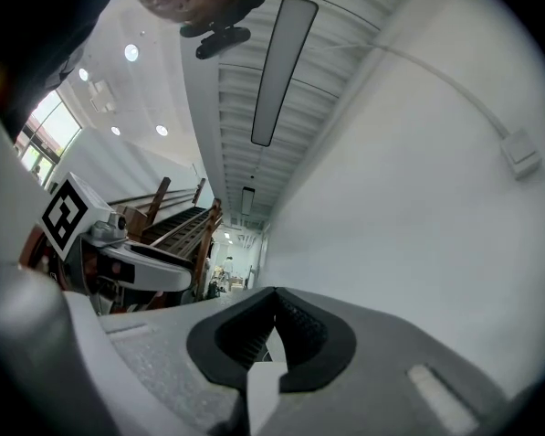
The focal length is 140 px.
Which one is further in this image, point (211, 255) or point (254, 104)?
point (211, 255)

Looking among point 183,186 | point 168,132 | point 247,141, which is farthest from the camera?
point 183,186

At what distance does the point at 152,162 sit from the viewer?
257.8 cm

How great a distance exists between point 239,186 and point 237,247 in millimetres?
2061

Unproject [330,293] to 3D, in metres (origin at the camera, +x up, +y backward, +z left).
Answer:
(-0.419, -0.676, -0.322)

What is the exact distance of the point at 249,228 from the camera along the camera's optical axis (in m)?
4.24

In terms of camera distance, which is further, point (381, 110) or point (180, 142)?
point (180, 142)

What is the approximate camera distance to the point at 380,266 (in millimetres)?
432

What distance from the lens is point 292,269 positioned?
4.368 feet

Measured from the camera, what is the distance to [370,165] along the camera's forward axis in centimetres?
57.7

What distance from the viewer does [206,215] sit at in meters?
2.97

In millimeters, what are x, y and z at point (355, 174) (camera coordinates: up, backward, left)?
(244, -685, -461)

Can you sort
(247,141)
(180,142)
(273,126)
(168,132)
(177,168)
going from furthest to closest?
(177,168) > (180,142) > (168,132) > (247,141) > (273,126)

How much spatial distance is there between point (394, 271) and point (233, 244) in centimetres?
414.2

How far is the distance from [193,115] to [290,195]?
160.0 centimetres

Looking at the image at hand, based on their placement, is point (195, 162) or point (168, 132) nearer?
point (168, 132)

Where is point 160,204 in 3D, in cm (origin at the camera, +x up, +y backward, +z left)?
(37.6, -316.5, 304.5)

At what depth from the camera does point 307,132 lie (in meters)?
1.41

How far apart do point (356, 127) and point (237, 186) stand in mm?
2441

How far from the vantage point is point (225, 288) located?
12.539 ft

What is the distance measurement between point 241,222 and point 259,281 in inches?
74.52

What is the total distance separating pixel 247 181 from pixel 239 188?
0.39m

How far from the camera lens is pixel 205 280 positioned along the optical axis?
10.006ft
